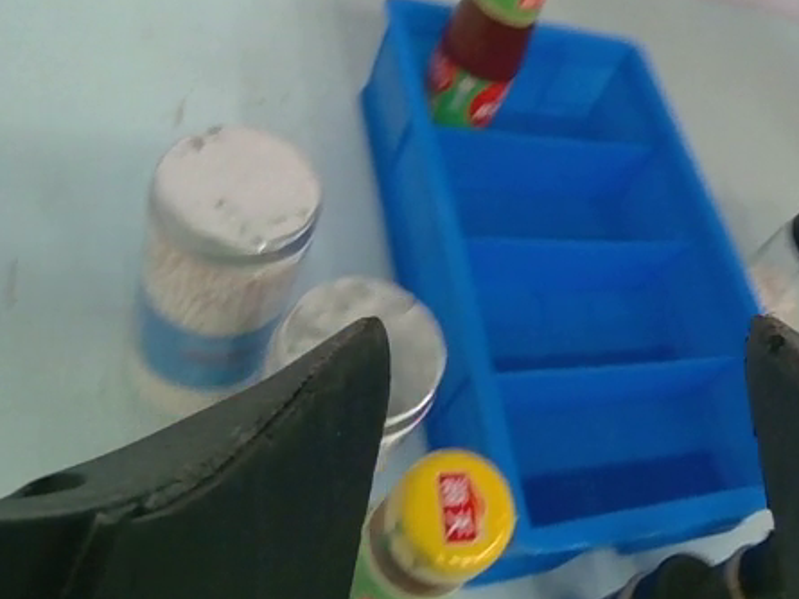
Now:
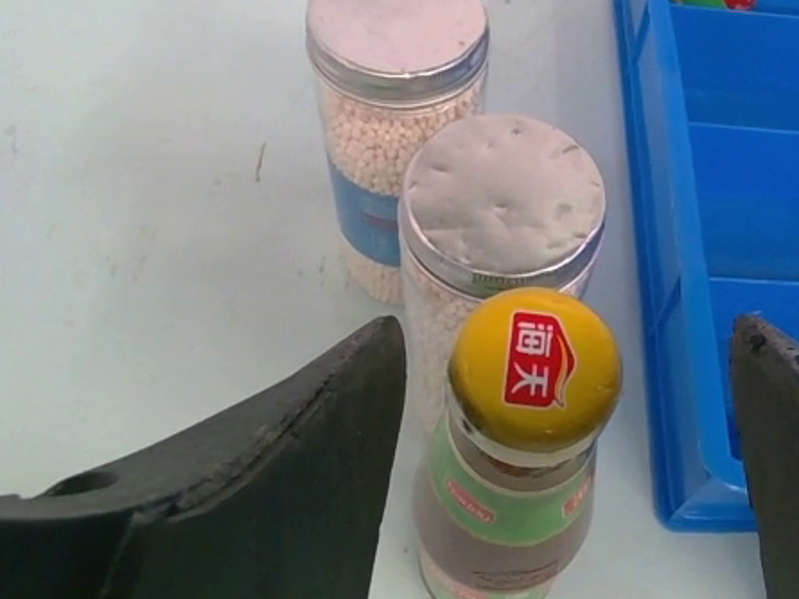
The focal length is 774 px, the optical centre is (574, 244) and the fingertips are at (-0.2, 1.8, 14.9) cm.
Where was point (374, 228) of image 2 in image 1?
[190, 362]
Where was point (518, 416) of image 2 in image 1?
[453, 551]
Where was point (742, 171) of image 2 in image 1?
[503, 275]
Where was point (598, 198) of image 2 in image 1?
[438, 346]
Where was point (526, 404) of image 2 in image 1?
[459, 541]
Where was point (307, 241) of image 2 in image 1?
[82, 363]
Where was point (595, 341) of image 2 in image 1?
[493, 486]
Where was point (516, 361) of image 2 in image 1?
[447, 511]
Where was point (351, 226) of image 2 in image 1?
[162, 359]
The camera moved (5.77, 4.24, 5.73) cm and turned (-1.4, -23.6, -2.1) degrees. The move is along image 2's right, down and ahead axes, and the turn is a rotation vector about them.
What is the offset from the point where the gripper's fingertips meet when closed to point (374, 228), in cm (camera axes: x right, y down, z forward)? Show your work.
Match in image 1: (190, 362)
Lens distortion: small
Without the rotation = (190, 362) rotated by (1.4, 23.6, 2.1) degrees = (534, 324)
Parallax in x = 534 - 374 = 160 px
Pixels from centre = 534 - 574 = -40 px
Depth = (focal length * move right - pixels from centre * move ahead) / parallax = (774 * 5.77 - (-40) * 5.73) / 160 = (4465.98 - (-229.2)) / 160 = 4695.18 / 160 = 29.3 cm
Right of the camera = (x - centre x) * depth / focal length = (374 - 574) * 29.3 / 774 = -7.6 cm
Down from the camera = (y - centre y) * depth / focal length = (228 - 244) * 29.3 / 774 = -0.6 cm
Offset = (right, down, depth) - fingertips = (-7.6, -0.6, 29.3) - (-0.2, 1.8, 14.9) = (-7.4, -2.4, 14.4) cm
Between the fingers? no
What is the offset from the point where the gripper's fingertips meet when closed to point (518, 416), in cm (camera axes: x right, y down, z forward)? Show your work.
Match in image 1: (453, 551)
Lens distortion: small
Without the rotation = (453, 551) rotated by (1.4, 23.6, 2.1) degrees = (766, 536)
Parallax in x = 766 - 518 = 248 px
Pixels from centre = 766 - 574 = 192 px
Depth = (focal length * move right - pixels from centre * move ahead) / parallax = (774 * 5.77 - 192 * 5.73) / 248 = (4465.98 - 1100.16) / 248 = 3365.82 / 248 = 13.6 cm
Right of the camera = (x - centre x) * depth / focal length = (518 - 574) * 13.6 / 774 = -1.0 cm
Down from the camera = (y - centre y) * depth / focal length = (416 - 244) * 13.6 / 774 = 3.0 cm
Offset = (right, down, depth) - fingertips = (-1.0, 3.0, 13.6) - (-0.2, 1.8, 14.9) = (-0.8, 1.2, -1.3) cm
Between the fingers? yes
